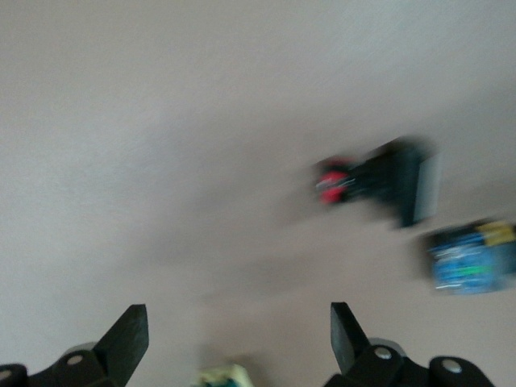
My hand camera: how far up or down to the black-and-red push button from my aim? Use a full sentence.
To line the gripper up with the black-and-red push button in its own frame, it must move 65 mm up.
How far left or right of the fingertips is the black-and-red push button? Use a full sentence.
To line the gripper up with the black-and-red push button, it needs to move 82 mm right.
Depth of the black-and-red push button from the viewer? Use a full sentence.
The camera is separated from the black-and-red push button by 186 mm.
